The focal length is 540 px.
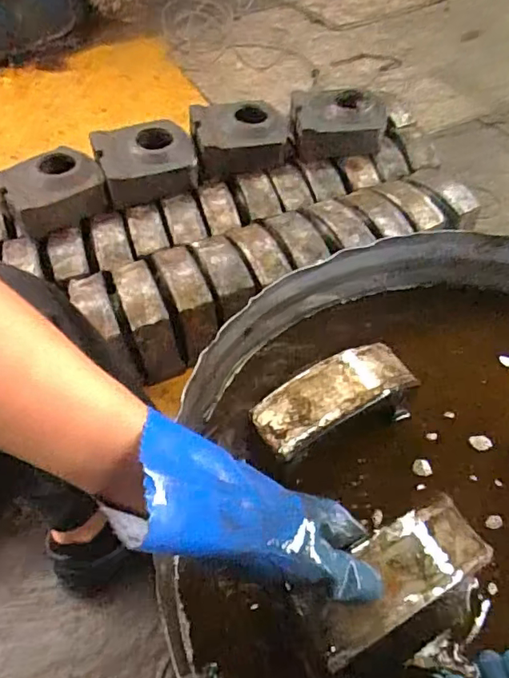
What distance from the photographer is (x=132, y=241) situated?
1036 millimetres

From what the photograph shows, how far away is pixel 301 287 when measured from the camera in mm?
605

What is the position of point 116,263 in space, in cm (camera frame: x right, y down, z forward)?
(-25.8, -14.2, 101.4)

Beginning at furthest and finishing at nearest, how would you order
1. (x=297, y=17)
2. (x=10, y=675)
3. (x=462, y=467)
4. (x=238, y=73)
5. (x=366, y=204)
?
(x=297, y=17) → (x=238, y=73) → (x=366, y=204) → (x=10, y=675) → (x=462, y=467)

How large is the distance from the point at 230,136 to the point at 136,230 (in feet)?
0.916

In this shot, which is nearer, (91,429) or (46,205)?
(91,429)

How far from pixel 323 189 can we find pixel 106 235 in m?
0.443

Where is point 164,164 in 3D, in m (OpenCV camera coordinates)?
(-0.179, -0.347, 1.076)

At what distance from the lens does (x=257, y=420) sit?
49.0cm

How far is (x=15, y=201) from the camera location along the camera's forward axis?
1.025m

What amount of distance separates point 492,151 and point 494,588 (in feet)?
4.326

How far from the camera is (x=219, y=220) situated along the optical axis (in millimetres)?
1078

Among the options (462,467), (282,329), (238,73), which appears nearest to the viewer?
(462,467)

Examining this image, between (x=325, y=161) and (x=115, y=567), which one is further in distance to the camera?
(x=325, y=161)

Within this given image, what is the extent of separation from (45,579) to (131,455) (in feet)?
1.896

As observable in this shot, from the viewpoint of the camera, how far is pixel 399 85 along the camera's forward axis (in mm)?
1744

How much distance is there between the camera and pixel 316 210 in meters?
1.045

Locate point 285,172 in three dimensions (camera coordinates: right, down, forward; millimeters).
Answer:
(65, -352, 1143)

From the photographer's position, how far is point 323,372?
1.648 feet

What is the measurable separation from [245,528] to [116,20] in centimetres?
228.6

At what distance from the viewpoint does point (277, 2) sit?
8.119 feet

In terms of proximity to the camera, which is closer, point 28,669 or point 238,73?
point 28,669

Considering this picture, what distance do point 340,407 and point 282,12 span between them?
2208 mm
